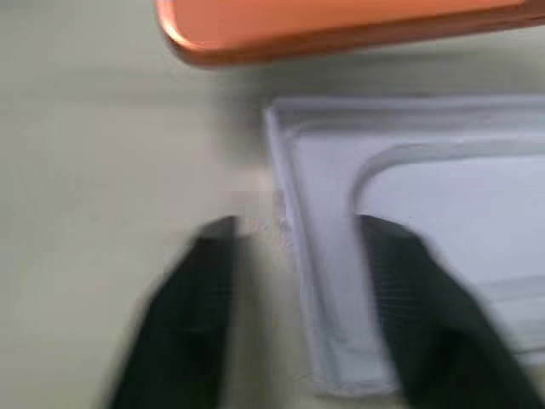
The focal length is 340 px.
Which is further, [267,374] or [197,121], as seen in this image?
[197,121]

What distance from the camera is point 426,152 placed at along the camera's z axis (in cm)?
12.8

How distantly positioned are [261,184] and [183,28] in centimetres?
5.1

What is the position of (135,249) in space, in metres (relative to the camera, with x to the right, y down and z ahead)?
(-0.039, 0.013, 0.098)

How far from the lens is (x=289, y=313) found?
97 mm

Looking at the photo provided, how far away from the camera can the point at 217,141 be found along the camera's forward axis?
0.396ft

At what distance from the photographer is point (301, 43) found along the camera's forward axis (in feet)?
0.309

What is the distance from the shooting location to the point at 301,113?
127mm

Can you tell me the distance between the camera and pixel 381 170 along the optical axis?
123mm

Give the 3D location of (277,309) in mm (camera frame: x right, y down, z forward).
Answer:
(3, 31, 97)

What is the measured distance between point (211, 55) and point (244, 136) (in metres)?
0.034

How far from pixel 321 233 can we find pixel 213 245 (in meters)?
0.040

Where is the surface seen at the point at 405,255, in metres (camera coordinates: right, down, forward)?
(0.031, 0.011, 0.075)

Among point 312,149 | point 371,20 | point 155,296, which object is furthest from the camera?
point 312,149

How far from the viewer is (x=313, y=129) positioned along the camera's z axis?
0.126m

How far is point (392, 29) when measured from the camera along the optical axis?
3.74 inches

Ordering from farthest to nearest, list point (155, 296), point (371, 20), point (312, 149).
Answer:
point (312, 149)
point (371, 20)
point (155, 296)

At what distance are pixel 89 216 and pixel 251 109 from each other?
0.067m

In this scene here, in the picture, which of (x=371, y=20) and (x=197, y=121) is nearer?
(x=371, y=20)

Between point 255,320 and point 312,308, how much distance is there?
17mm

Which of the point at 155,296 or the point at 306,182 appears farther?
the point at 306,182

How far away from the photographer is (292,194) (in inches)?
4.56

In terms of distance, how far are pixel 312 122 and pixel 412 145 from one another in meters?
0.040
